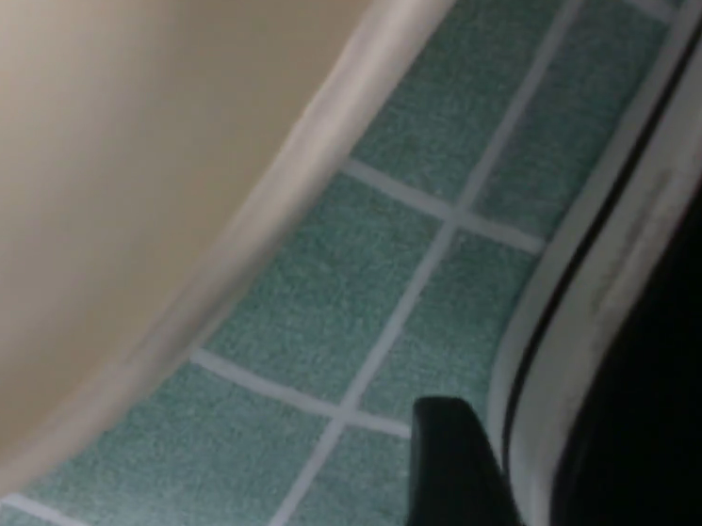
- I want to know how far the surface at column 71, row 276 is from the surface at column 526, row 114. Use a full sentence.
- The surface at column 526, row 114 lies at a distance from the surface at column 71, row 276 of about 77 mm.
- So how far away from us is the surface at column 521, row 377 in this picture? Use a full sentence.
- The distance between the lens and the surface at column 521, row 377 is 149 mm.
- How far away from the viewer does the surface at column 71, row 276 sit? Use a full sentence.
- The range from the camera to the surface at column 71, row 276 is 132 mm.
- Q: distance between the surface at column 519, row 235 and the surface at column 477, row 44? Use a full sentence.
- In the real scene, the surface at column 519, row 235 and the surface at column 477, row 44 are separated by 33 mm, point to point.
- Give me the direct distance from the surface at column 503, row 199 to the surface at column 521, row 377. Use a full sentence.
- Taking depth into account, the surface at column 503, row 199 and the surface at column 521, row 377 are 30 mm apart.
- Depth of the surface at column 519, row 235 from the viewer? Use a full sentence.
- The depth of the surface at column 519, row 235 is 147 mm.
